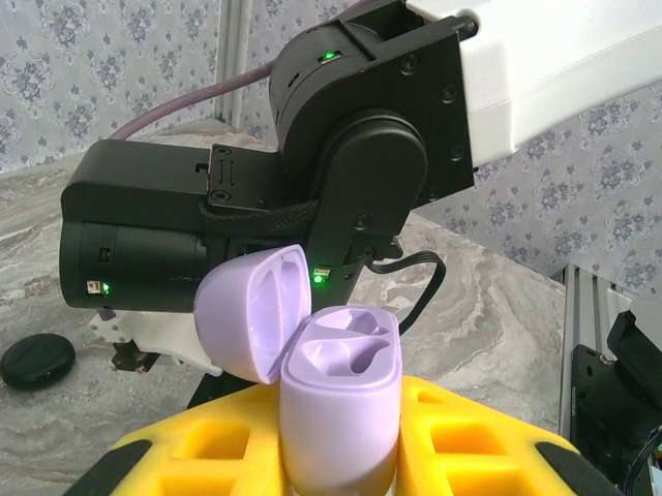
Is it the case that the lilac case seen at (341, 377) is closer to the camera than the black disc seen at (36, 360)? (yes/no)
yes
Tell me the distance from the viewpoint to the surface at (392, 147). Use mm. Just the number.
125
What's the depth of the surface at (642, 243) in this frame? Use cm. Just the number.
62.4
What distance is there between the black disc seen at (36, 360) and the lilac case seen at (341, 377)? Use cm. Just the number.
35.3
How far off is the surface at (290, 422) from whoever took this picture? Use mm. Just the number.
64
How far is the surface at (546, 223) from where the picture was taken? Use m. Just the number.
0.679
